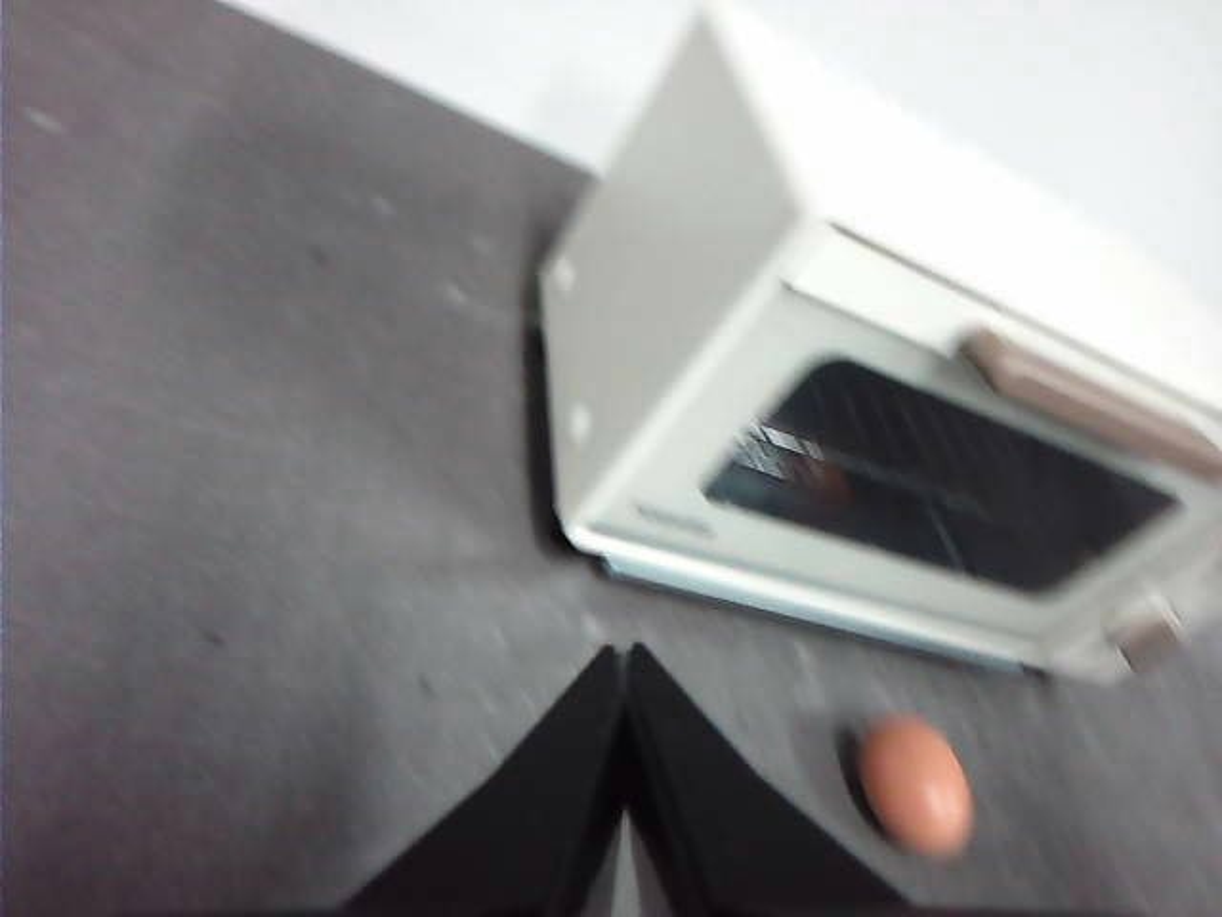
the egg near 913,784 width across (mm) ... 45
